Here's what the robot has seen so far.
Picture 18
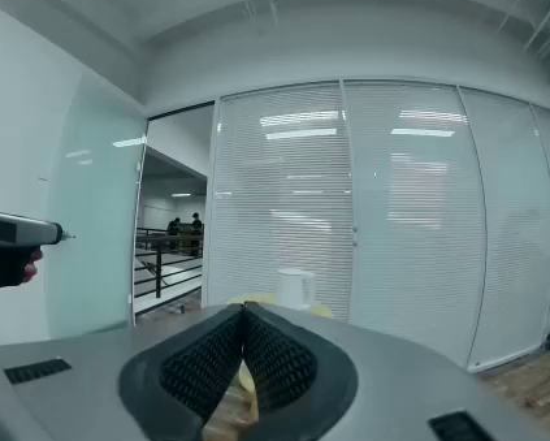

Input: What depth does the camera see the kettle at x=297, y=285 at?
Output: 0.96m
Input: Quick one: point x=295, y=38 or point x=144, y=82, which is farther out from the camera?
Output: point x=144, y=82
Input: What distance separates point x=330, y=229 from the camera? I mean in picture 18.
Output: 1.45m
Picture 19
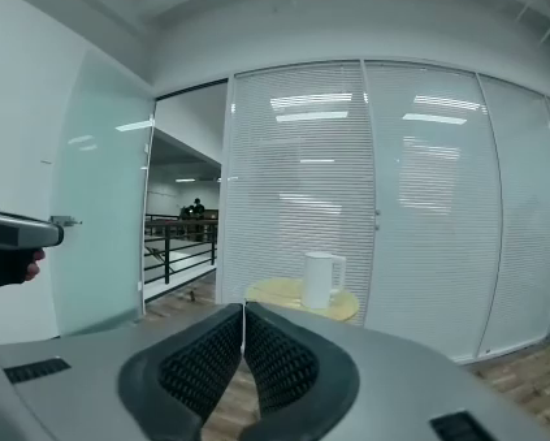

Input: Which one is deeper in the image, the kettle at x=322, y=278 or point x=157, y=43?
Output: point x=157, y=43
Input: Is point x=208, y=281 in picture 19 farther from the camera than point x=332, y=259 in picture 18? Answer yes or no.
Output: yes
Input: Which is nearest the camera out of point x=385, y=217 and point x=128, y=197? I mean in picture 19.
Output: point x=385, y=217
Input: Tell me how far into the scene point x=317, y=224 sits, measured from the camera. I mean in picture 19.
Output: 1.43m
